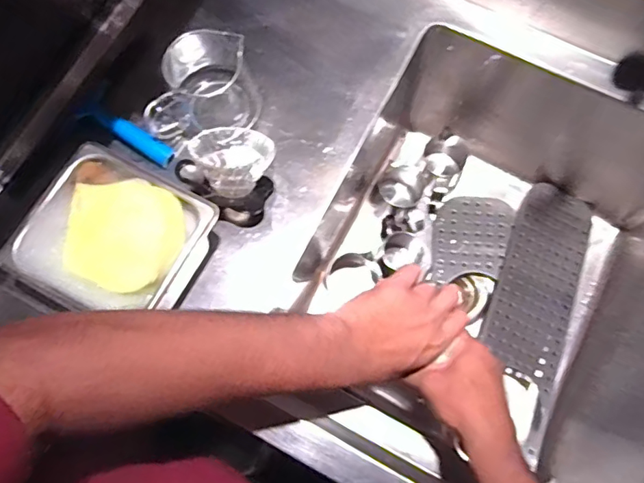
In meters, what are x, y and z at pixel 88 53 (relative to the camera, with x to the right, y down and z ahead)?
(-0.311, -0.251, 0.670)

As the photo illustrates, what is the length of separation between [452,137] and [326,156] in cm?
30.4

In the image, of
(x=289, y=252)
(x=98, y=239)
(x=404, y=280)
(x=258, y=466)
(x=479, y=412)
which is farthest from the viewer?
(x=258, y=466)

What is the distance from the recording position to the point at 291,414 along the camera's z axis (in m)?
0.547

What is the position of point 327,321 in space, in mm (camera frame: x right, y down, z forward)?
(4, 64, 407)

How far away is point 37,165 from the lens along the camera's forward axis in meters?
0.645

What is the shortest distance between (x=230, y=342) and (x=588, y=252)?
75.3 cm

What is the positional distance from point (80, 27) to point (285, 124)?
298 millimetres

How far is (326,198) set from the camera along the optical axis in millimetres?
628

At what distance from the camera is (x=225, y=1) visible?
691 mm

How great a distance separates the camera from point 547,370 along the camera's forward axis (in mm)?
788

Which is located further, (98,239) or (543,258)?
(543,258)

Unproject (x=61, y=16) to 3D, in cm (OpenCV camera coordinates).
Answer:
(-32.5, -28.1, 62.8)

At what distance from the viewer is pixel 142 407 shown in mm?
312

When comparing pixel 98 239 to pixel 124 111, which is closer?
pixel 98 239

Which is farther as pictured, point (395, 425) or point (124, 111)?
point (124, 111)

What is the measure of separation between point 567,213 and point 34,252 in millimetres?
810

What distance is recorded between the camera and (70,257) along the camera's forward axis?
0.521 metres

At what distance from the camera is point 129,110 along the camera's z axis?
679mm

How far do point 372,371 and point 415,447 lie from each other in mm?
185

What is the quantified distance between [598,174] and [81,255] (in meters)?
0.822

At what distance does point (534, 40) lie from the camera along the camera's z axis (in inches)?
27.18

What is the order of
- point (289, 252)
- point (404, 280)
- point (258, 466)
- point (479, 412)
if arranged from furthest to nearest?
point (258, 466) → point (289, 252) → point (404, 280) → point (479, 412)
